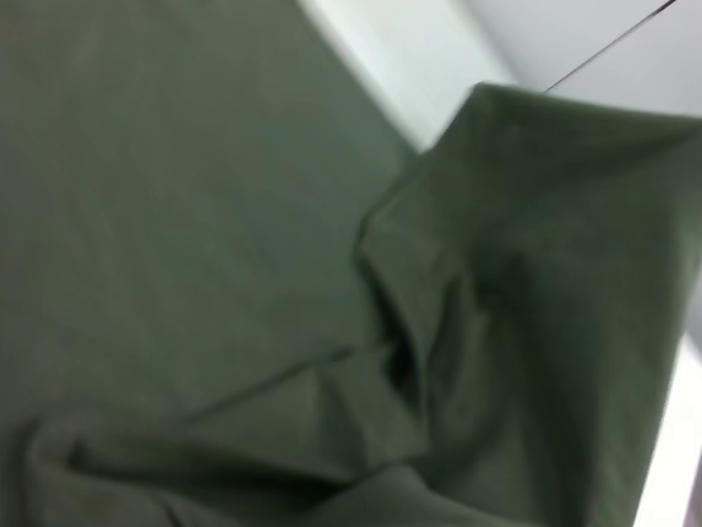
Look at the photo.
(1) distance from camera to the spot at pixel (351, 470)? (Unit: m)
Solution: 0.359
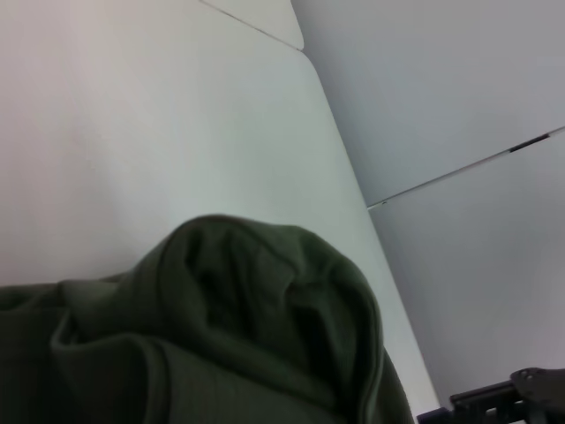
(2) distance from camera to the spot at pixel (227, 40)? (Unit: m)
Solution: 0.485
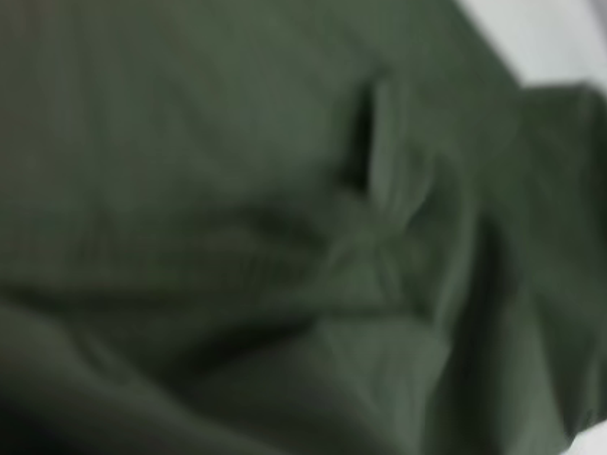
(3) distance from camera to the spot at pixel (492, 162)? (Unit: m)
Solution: 0.575
